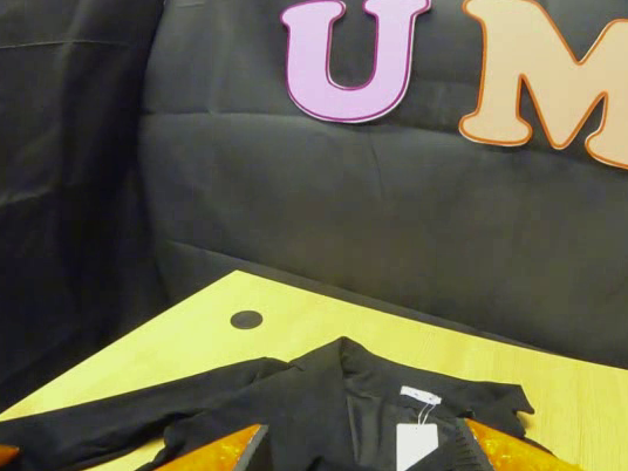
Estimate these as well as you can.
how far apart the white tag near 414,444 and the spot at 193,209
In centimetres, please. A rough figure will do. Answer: Best guess: 77 cm.
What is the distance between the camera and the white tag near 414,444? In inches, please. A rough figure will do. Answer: About 14 in from the camera.
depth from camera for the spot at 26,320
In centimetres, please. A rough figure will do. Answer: Depth: 67 cm.
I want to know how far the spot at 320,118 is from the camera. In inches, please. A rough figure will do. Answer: Somewhere near 28 in.
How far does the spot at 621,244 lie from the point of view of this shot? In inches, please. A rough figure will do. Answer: I'd say 19 in.
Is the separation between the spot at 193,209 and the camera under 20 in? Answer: No
